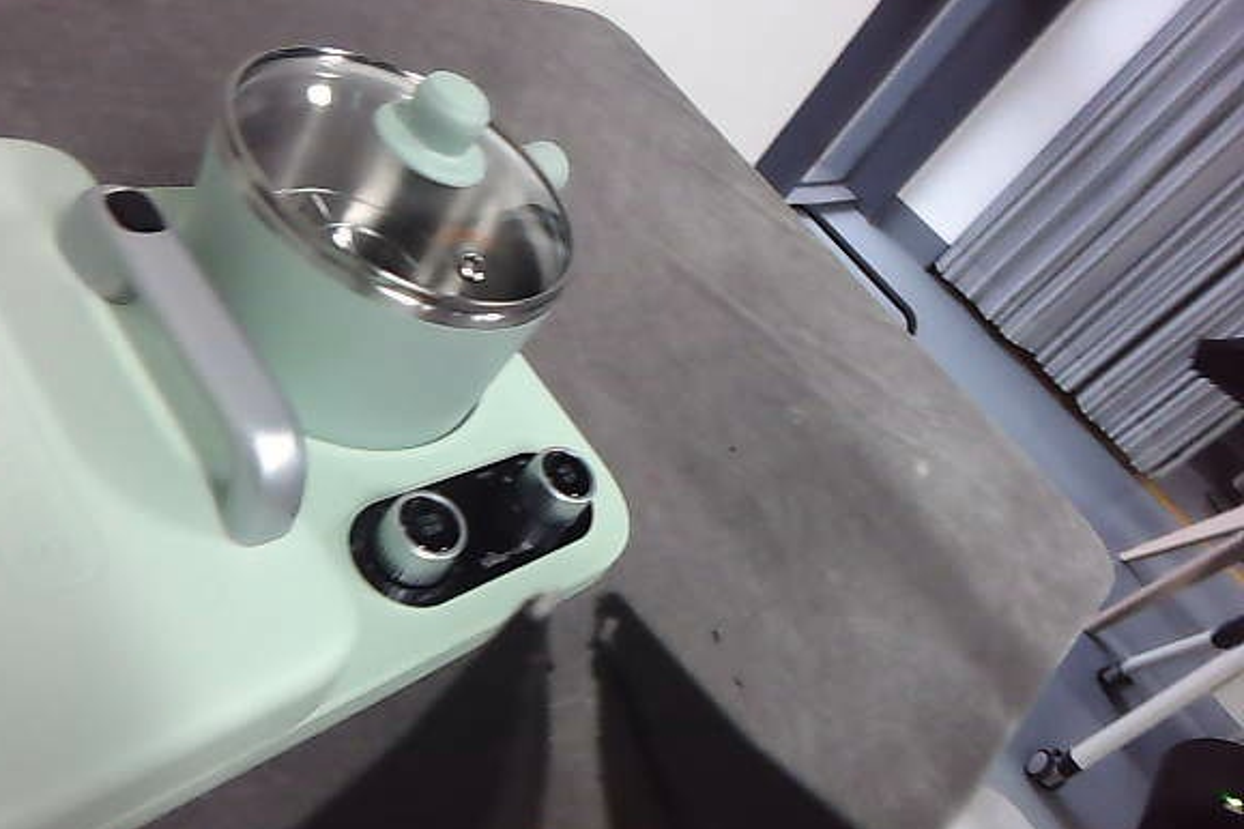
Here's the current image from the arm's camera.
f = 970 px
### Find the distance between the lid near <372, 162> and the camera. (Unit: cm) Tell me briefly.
Seen from the camera, the lid near <372, 162> lies at a depth of 41.5 centimeters.

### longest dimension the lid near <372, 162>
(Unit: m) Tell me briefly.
The maximum extent of the lid near <372, 162> is roughly 0.154 meters.

